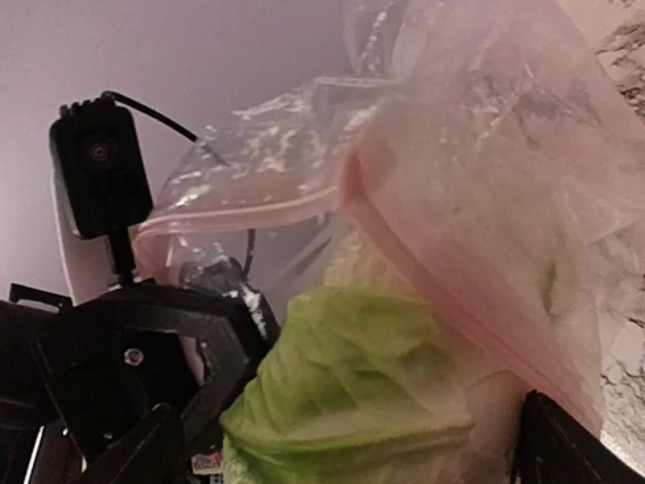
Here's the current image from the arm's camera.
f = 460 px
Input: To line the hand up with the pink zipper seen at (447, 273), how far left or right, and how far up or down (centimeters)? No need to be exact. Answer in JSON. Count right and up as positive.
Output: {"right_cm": 2, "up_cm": 3}
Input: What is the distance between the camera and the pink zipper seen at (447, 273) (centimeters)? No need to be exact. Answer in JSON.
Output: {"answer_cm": 9}
